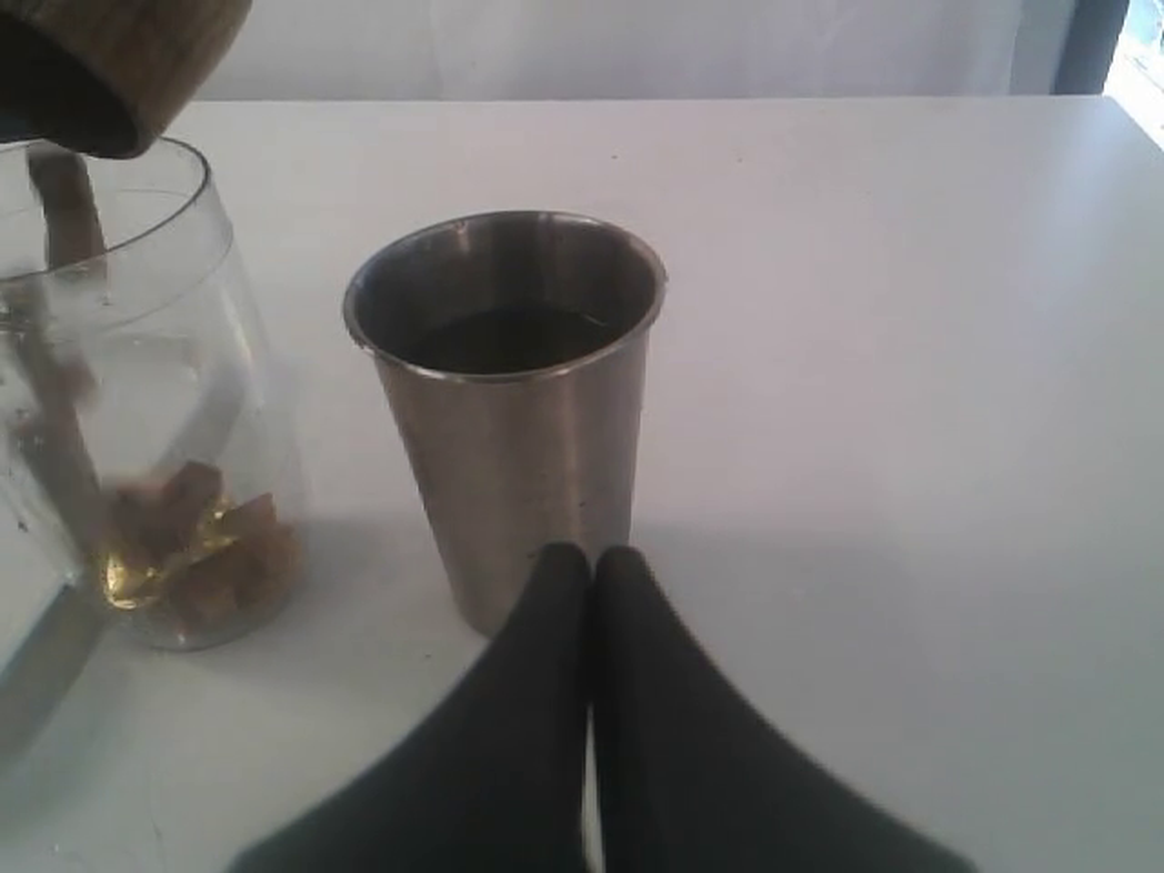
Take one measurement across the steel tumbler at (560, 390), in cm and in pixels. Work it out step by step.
True size ≈ 7.2 cm
Edges: (408, 451), (646, 357)
Size in pixels = √((646 − 408)² + (451 − 357)²) = 256 px
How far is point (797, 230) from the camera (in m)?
0.520
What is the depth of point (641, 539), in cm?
33.8
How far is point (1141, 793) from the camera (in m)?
0.254
